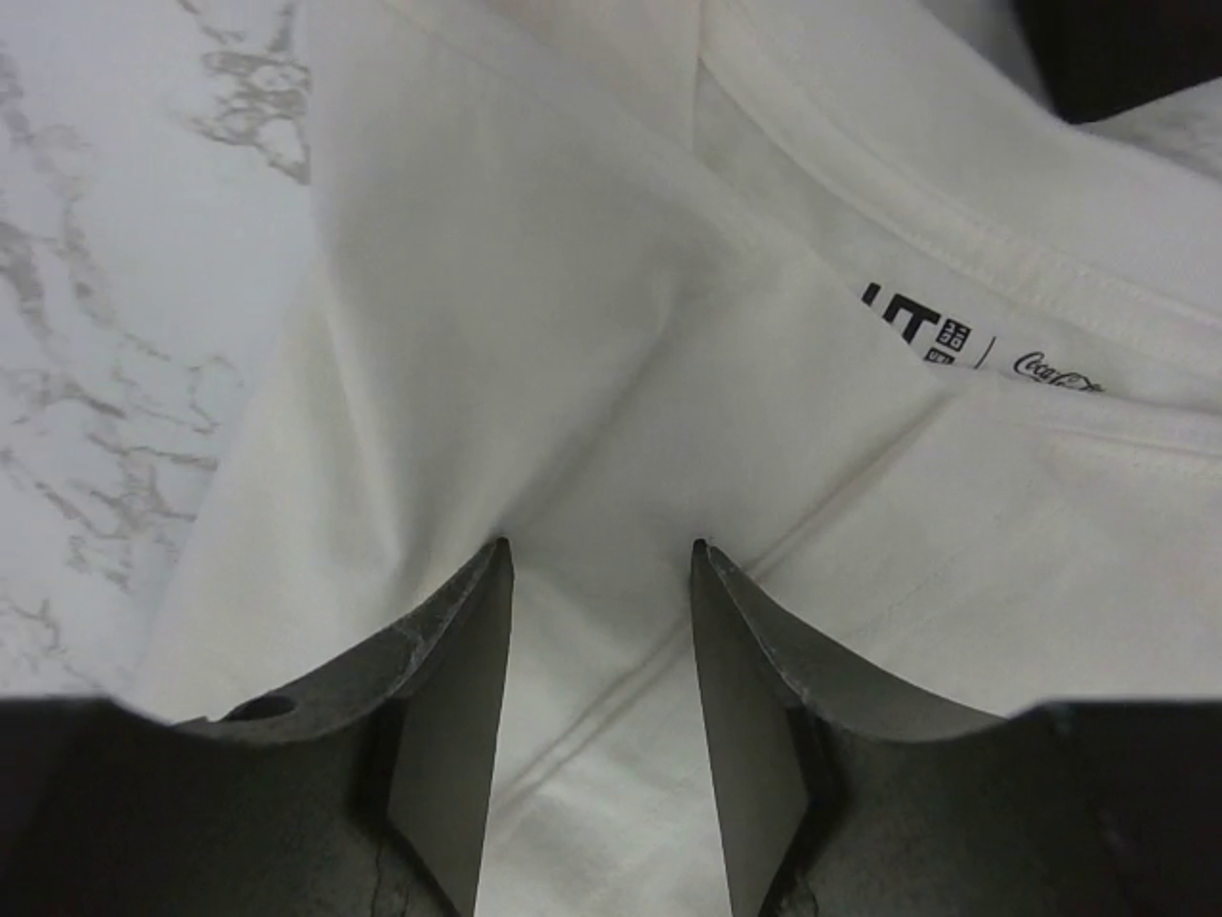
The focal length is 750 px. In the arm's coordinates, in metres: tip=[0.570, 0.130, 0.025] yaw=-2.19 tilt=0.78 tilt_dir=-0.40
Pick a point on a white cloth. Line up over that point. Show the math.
White cloth: at (573, 287)
Going straight down, the gripper lands at: (607, 554)
Error right in the picture ≈ -0.006 m
Error up in the picture ≈ 0.055 m
Picture right, in the arm's axes = (cos(yaw), sin(yaw)) = (cos(-2.19), sin(-2.19)) = (-0.580, -0.814)
Picture up, in the arm's axes = (-sin(yaw), cos(yaw)) = (0.814, -0.580)
Move = error right × picture right + error up × picture up = -0.006 × (-0.580, -0.814) + 0.055 × (0.814, -0.580) = (0.048, -0.027) m
Target = tip + move = (0.570, 0.130) + (0.048, -0.027) = (0.618, 0.103) m
Length of the move = √(0.048² + (-0.027)²) = 0.055 m
Lined up already (within 0.02 m)? 0.055 ≥ 0.02, so no
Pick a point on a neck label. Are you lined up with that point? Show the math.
Neck label: at (936, 325)
Going straight down, the gripper lands at: (607, 554)
Error right in the picture ≈ 0.064 m
Error up in the picture ≈ 0.047 m
Picture right, in the arm's axes = (cos(yaw), sin(yaw)) = (cos(-2.19), sin(-2.19)) = (-0.580, -0.814)
Picture up, in the arm's axes = (-sin(yaw), cos(yaw)) = (0.814, -0.580)
Move = error right × picture right + error up × picture up = 0.064 × (-0.580, -0.814) + 0.047 × (0.814, -0.580) = (0.001, -0.079) m
Target = tip + move = (0.570, 0.130) + (0.001, -0.079) = (0.571, 0.051) m
Length of the move = √(0.001² + (-0.079)²) = 0.079 m
Lined up (within 0.02 m)? 0.079 ≥ 0.02, so no
